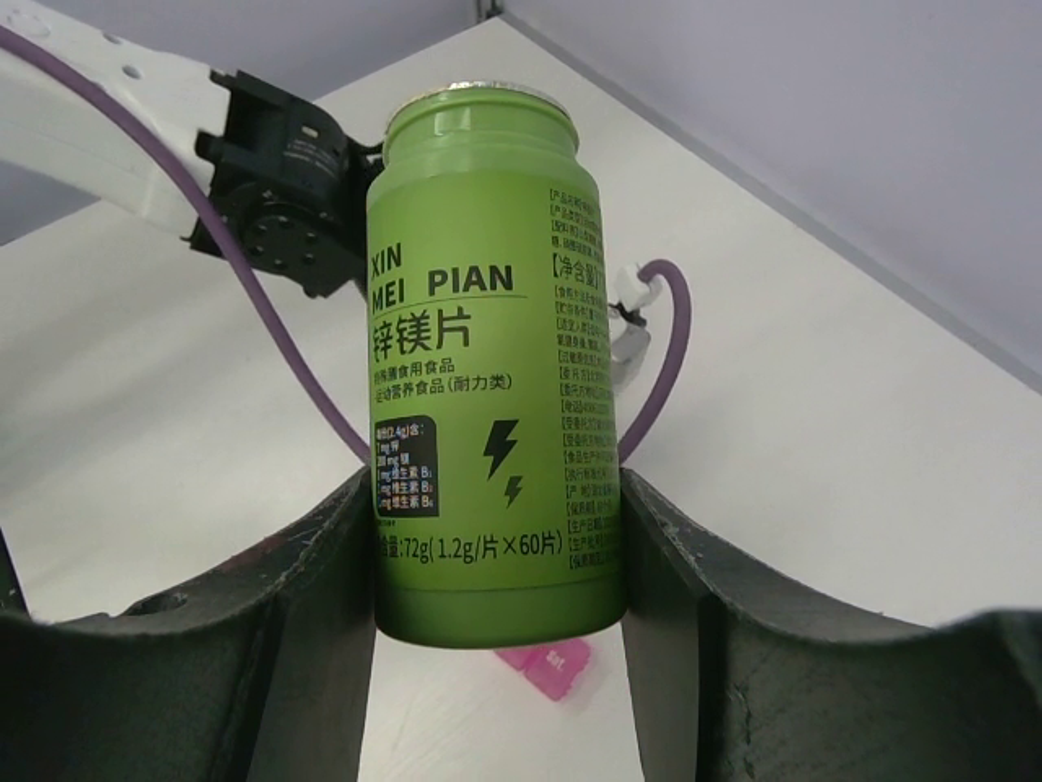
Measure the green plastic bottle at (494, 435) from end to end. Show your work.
Real size ≈ 10.0 cm
Opposite edges: (483, 84), (502, 646)
Apparent size = √((502 − 483)² + (646 − 84)²) = 562 px
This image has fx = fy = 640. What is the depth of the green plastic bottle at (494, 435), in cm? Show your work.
Depth = focal length × real size ÷ apparent size = 640 × 10.0 ÷ 562 = 11.4 cm
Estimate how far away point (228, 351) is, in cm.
55.9
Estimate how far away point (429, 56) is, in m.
0.78
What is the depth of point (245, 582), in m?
0.08
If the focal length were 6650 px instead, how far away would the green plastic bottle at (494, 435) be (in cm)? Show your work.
Depth = focal length × real size ÷ apparent size = 6650 × 10.0 ÷ 562 = 118.3 cm
